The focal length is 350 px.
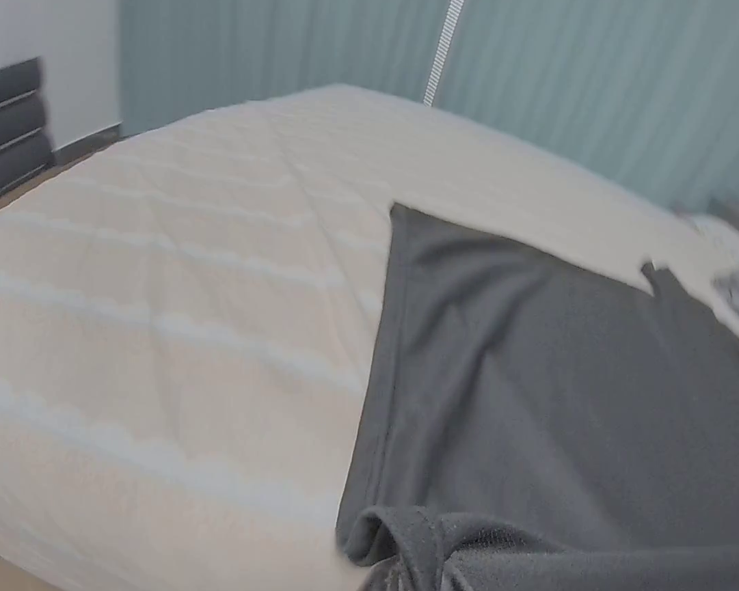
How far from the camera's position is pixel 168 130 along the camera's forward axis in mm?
496

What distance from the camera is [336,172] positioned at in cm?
44.9

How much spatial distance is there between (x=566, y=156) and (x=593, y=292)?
4.919 ft

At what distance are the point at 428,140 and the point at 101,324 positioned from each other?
27.22 inches

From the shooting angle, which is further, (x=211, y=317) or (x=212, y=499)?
(x=211, y=317)

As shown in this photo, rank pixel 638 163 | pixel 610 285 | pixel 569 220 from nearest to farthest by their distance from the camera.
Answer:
pixel 610 285, pixel 569 220, pixel 638 163

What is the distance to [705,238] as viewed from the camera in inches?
43.20

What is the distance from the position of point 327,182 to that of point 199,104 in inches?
69.02

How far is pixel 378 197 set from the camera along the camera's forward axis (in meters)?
0.411

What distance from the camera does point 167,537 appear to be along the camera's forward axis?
0.116 metres

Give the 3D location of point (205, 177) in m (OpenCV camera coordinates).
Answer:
(-0.179, -0.134, 0.381)

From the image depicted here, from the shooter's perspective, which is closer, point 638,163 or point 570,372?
point 570,372

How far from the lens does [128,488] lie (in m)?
0.124

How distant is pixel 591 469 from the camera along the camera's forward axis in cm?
16.0

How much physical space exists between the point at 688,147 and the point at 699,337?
1.700 meters

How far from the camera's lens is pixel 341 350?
211mm

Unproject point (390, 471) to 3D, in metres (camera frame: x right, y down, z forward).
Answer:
(0.009, 0.079, 0.147)

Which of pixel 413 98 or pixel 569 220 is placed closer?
pixel 569 220

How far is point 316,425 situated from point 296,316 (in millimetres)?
80

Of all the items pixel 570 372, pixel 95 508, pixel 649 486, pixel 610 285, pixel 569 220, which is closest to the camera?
pixel 95 508

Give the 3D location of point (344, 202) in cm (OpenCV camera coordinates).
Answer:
(-2.7, -9.7, 37.8)

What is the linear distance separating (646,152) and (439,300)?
182.5 cm

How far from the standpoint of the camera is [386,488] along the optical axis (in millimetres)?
141
